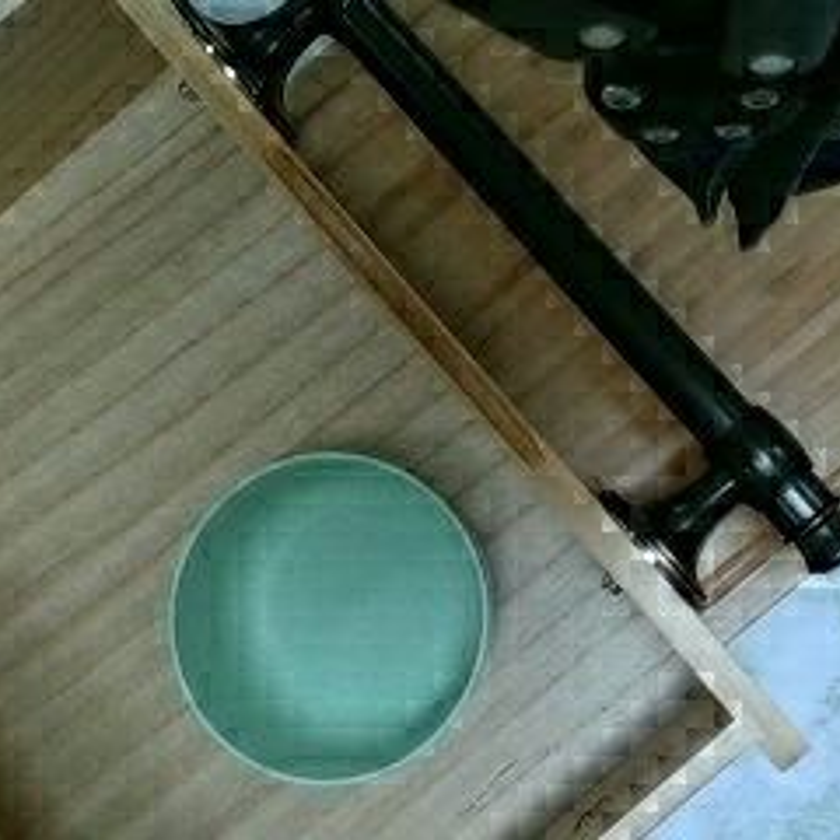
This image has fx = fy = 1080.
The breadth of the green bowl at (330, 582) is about 11.5 centimetres.
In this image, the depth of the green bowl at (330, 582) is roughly 42.1 centimetres.
